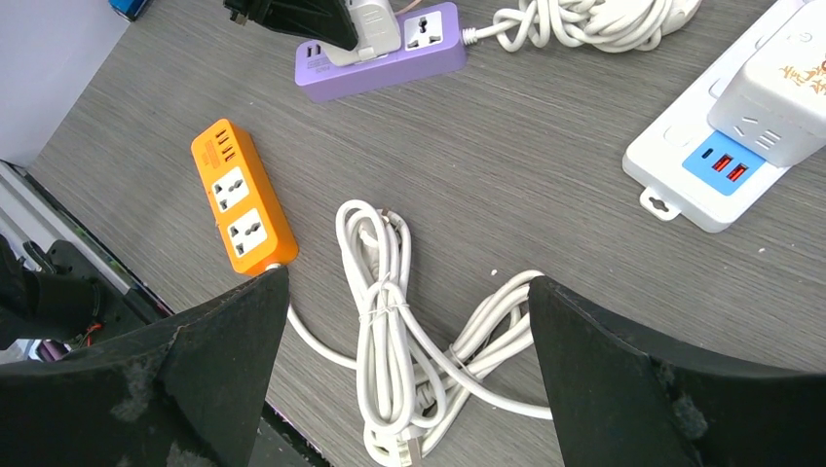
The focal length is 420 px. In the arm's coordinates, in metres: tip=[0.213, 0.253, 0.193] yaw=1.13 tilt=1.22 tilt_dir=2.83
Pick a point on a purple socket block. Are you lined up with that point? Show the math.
Purple socket block: pixel (328, 82)
Spot straight below the gripper: (484, 326)
Error right in the picture ≈ -0.130 m
Error up in the picture ≈ 0.223 m
Picture right, in the arm's axes = (cos(yaw), sin(yaw)) = (cos(1.13), sin(1.13)) = (0.427, 0.904)
Picture up, in the arm's axes = (-sin(yaw), cos(yaw)) = (-0.904, 0.427)
Move = error right × picture right + error up × picture up = -0.130 × (0.427, 0.904) + 0.223 × (-0.904, 0.427) = (-0.257, -0.022) m
Goal = tip + move = (0.213, 0.253) + (-0.257, -0.022) = (-0.044, 0.231) m
Length of the move = √((-0.257)² + (-0.022)²) = 0.258 m
Lined up (within 0.02 m)? 0.258 ≥ 0.02, so no
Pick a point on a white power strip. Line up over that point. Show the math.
White power strip: pixel (678, 135)
Spot straight below the gripper: (484, 326)
Error right in the picture ≈ 0.136 m
Error up in the picture ≈ 0.118 m
Picture right, in the arm's axes = (cos(yaw), sin(yaw)) = (cos(1.13), sin(1.13)) = (0.427, 0.904)
Picture up, in the arm's axes = (-sin(yaw), cos(yaw)) = (-0.904, 0.427)
Move = error right × picture right + error up × picture up = 0.136 × (0.427, 0.904) + 0.118 × (-0.904, 0.427) = (-0.049, 0.173) m
Goal = tip + move = (0.213, 0.253) + (-0.049, 0.173) = (0.164, 0.426) m
Length of the move = √((-0.049)² + 0.173²) = 0.180 m
Lined up before moving (within 0.02 m)? 0.180 ≥ 0.02, so no
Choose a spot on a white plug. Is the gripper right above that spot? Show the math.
White plug: pixel (767, 112)
Spot straight below the gripper: (484, 326)
Error right in the picture ≈ 0.167 m
Error up in the picture ≈ 0.104 m
Picture right, in the arm's axes = (cos(yaw), sin(yaw)) = (cos(1.13), sin(1.13)) = (0.427, 0.904)
Picture up, in the arm's axes = (-sin(yaw), cos(yaw)) = (-0.904, 0.427)
Move = error right × picture right + error up × picture up = 0.167 × (0.427, 0.904) + 0.104 × (-0.904, 0.427) = (-0.023, 0.195) m
Goal = tip + move = (0.213, 0.253) + (-0.023, 0.195) = (0.190, 0.448) m
Length of the move = √((-0.023)² + 0.195²) = 0.196 m
Lined up (within 0.02 m)? 0.196 ≥ 0.02, so no
